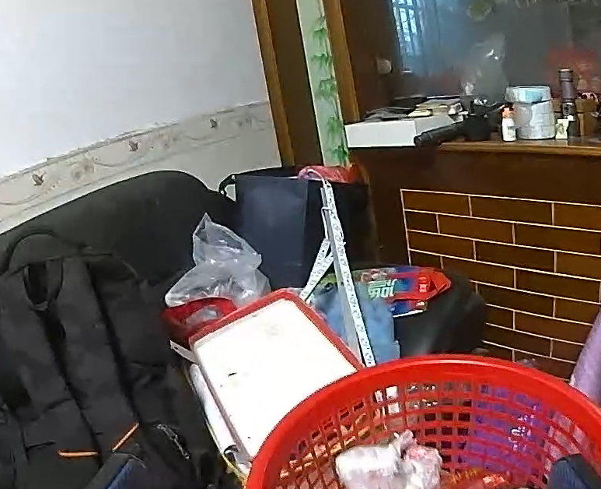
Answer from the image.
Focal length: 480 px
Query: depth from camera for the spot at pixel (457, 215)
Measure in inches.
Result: ~41.4 in
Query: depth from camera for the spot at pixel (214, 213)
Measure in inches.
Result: ~45.2 in
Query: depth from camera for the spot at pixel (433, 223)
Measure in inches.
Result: ~43.7 in
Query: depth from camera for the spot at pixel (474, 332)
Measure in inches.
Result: ~39.9 in
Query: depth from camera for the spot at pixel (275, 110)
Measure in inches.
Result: ~53.4 in
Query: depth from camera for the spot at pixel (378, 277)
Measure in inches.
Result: ~42.3 in
